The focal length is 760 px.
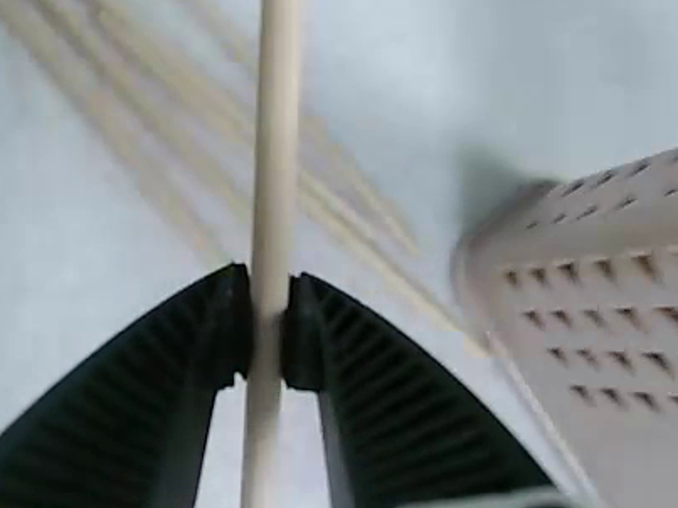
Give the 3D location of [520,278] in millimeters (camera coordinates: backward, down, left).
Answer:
(-265, 8, -63)

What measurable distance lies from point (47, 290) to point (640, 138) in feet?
0.785

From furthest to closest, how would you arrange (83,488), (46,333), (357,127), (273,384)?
(357,127) > (46,333) > (273,384) > (83,488)

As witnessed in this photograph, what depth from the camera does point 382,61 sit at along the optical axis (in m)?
0.279

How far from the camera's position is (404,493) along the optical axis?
8.9cm

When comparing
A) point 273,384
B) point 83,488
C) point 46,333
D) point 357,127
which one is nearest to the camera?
point 83,488

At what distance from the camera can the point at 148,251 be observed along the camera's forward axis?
0.807 feet

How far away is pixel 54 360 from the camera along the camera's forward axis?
0.234 metres

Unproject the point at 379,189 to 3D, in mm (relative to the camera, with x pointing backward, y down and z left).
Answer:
(-276, -24, -15)

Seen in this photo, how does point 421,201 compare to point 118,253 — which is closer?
point 118,253

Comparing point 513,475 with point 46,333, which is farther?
point 46,333

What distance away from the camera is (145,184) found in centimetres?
24.6

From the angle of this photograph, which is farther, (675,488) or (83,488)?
(675,488)

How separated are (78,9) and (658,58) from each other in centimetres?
23.8

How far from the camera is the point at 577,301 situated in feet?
0.805

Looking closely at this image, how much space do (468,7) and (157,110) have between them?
129mm

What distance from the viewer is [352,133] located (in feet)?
0.896

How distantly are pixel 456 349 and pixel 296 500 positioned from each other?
0.255ft

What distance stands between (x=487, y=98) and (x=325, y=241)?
0.289ft

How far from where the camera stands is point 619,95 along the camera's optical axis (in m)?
0.317

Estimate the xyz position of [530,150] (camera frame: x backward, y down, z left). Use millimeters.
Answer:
(-299, -41, -76)

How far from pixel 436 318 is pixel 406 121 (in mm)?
74

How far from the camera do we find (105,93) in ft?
0.795
